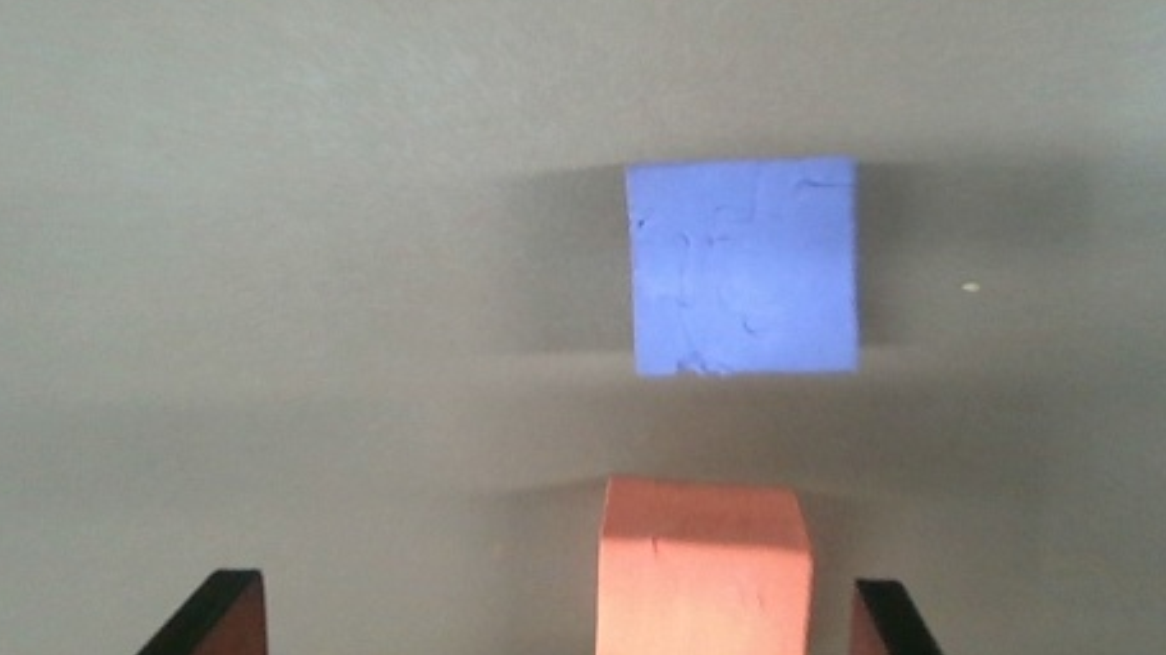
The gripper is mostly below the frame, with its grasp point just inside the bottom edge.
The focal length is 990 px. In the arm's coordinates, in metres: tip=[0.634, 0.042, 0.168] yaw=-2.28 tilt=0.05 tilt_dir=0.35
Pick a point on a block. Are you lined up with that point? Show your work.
Block: at (701, 561)
Going straight down, the gripper lands at: (612, 408)
Error right in the picture ~ 0.028 m
Error up in the picture ~ -0.033 m
Picture right, in the arm's axes = (cos(yaw), sin(yaw)) = (cos(-2.28), sin(-2.28)) = (-0.651, -0.759)
Picture up, in the arm's axes = (-sin(yaw), cos(yaw)) = (0.759, -0.651)
Move = error right * picture right + error up * picture up = 0.028 * (-0.651, -0.759) + (-0.033) * (0.759, -0.651) = (-0.043, 0.000) m
New position = tip + move = (0.634, 0.042) + (-0.043, 0.000) = (0.591, 0.042) m
Distance to move = sqrt((-0.043)**2 + 0.000**2) = 0.043 m
Lined up (within 0.02 m)? 0.043 >= 0.02, so no
